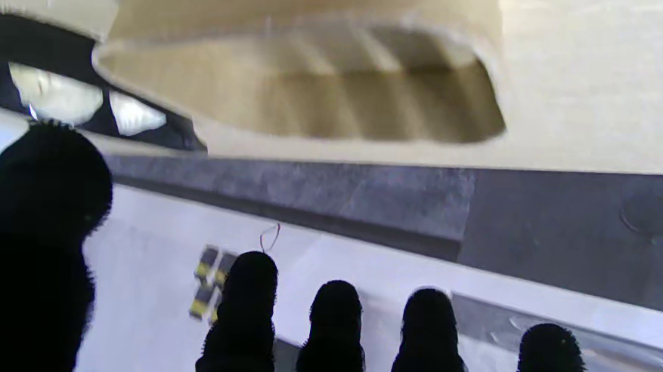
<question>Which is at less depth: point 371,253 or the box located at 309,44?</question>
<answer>Comparing point 371,253 with the box located at 309,44, the nearer to the camera is the box located at 309,44.</answer>
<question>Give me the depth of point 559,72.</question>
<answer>The distance between the lens and point 559,72 is 21.6 centimeters.</answer>
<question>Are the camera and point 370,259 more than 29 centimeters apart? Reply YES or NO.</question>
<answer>YES</answer>
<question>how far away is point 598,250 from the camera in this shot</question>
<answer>The camera sees point 598,250 at a depth of 35.1 centimeters.</answer>
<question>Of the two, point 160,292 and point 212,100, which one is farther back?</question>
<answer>Depth comparison of point 160,292 and point 212,100: the farther is point 160,292.</answer>
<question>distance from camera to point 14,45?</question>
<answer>The distance from the camera to point 14,45 comes out to 22.2 centimeters.</answer>
